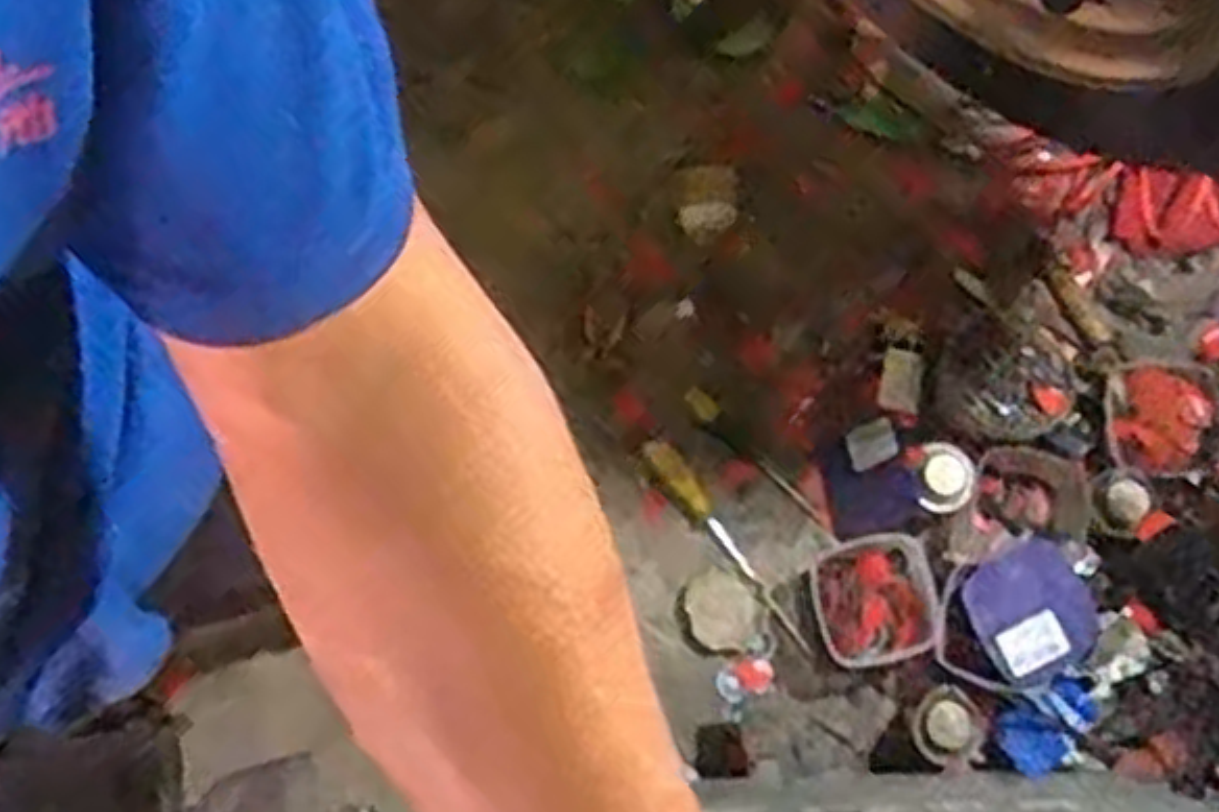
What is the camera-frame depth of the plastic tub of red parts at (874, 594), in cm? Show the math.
Edges: (873, 536), (873, 671)
Actual span parallel to the image plane: about 13.6 cm
Apparent span = 671 - 536 = 135 px
Focal length: about 1290 px
Distance from the camera = focal length * actual span / apparent span = 1290 * 13.6 / 135 = 130.0 cm
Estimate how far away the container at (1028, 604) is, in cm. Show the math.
Edges: (995, 551), (1071, 672)
Actual span parallel to the image plane: about 14.1 cm
Apparent span = sqrt((1071 - 995)^2 + (672 - 551)^2) = 143 px
Distance from the camera = focal length * actual span / apparent span = 1290 * 14.1 / 143 = 127.2 cm
